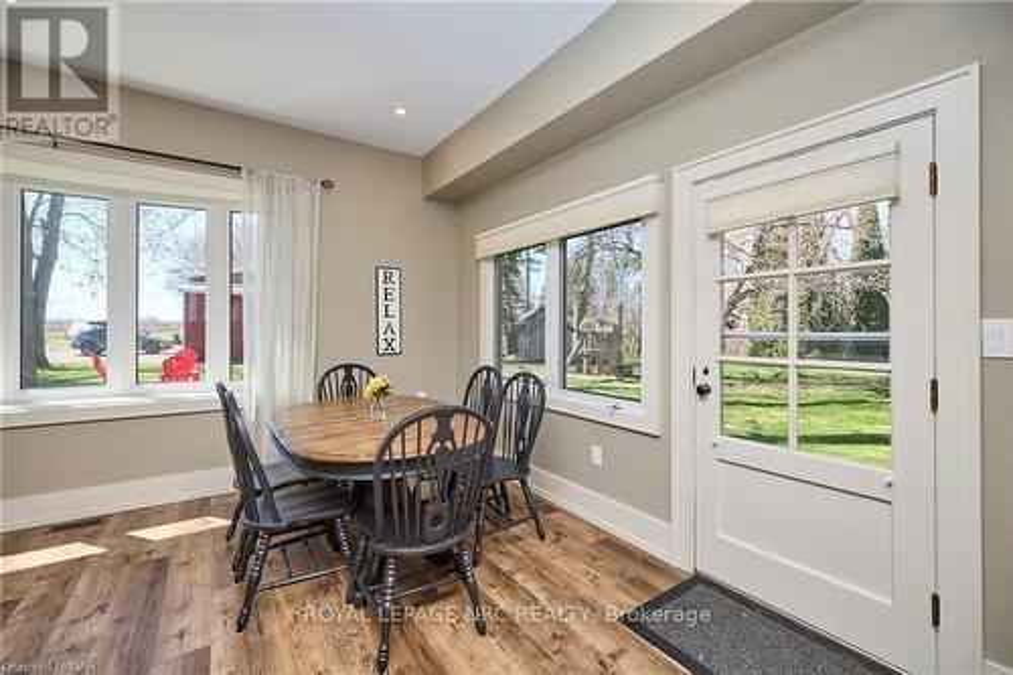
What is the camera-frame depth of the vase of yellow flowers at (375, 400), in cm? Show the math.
Opposite edges: (377, 375), (377, 420)
Real span parallel to the image plane ≈ 25.3 cm
Span in pixels = 420 - 375 = 45 px
Focal length ≈ 450 px
Distance = focal length * real span / span in pixels = 450 * 25.3 / 45 = 253.0 cm
